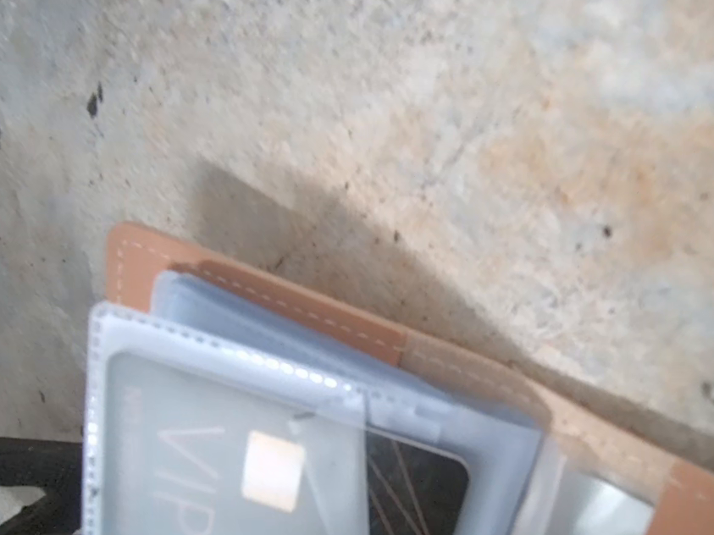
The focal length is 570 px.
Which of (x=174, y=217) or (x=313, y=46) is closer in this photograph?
(x=313, y=46)

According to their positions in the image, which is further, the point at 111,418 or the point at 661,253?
the point at 111,418

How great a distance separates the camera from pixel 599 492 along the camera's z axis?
0.247ft

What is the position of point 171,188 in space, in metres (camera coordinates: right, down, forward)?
(-0.038, -0.014, 0.135)

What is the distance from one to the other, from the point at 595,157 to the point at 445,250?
0.086 ft

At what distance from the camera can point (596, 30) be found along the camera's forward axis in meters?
0.077

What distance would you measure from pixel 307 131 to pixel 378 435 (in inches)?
2.12

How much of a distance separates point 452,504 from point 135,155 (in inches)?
4.06

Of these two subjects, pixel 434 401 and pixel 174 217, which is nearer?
pixel 434 401

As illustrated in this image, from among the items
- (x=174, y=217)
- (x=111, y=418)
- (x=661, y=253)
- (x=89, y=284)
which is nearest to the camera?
(x=661, y=253)

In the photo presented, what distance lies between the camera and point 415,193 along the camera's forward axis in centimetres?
9.6

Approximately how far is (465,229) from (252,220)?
1.87 inches

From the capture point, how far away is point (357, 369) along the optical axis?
82 millimetres

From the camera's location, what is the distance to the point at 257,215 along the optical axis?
119 millimetres

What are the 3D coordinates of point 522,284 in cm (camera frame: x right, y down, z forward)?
(2.5, 0.3, 8.4)

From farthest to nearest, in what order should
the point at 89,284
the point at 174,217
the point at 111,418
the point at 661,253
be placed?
the point at 89,284 → the point at 174,217 → the point at 111,418 → the point at 661,253

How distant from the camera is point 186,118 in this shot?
0.131m

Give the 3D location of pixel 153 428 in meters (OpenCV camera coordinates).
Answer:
(-0.030, 0.023, 0.090)

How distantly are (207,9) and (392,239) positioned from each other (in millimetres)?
57

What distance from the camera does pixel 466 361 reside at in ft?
0.285

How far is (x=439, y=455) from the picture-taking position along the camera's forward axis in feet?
0.258

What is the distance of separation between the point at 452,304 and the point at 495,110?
0.028 meters

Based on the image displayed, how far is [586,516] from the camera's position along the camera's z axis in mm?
76
